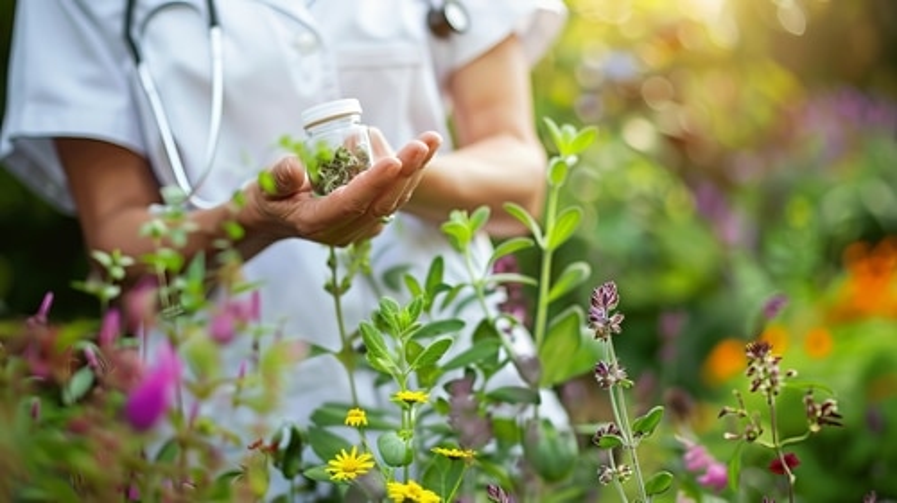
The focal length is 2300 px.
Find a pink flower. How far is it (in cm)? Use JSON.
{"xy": [155, 390], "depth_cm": 132.7}
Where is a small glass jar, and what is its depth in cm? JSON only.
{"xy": [334, 144], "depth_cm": 173.3}
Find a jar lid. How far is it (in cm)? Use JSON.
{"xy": [330, 110], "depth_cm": 172.9}
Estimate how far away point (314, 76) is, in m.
2.049
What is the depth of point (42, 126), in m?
2.098
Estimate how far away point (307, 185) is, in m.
1.802
